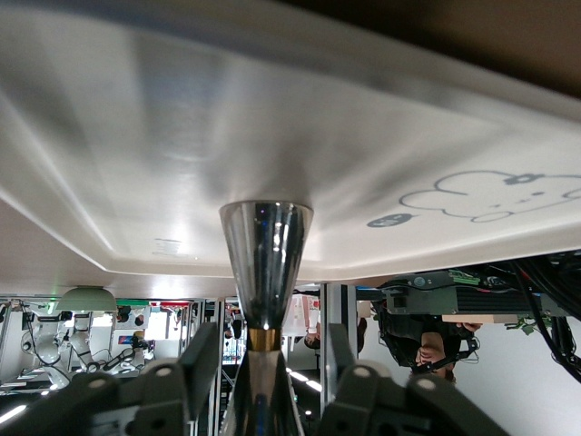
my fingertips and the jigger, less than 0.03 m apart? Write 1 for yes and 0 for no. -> 0
